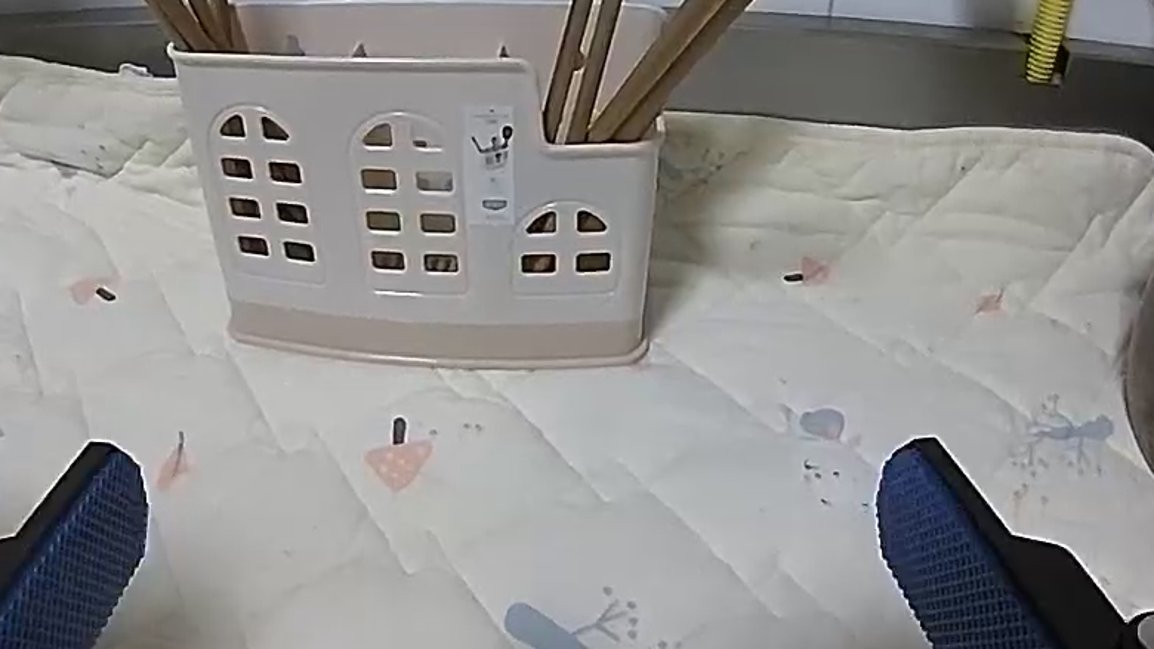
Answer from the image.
Left or right: which direction should I push the white perforated utensil basket @ (388, 200) to close its gap with the photo's centre line? Format: JSON
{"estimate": "right"}
Where should a robot be, right or left of the white perforated utensil basket @ (388, 200), to push it away from the side edge of the picture it's nearest? Format: JSON
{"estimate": "left"}
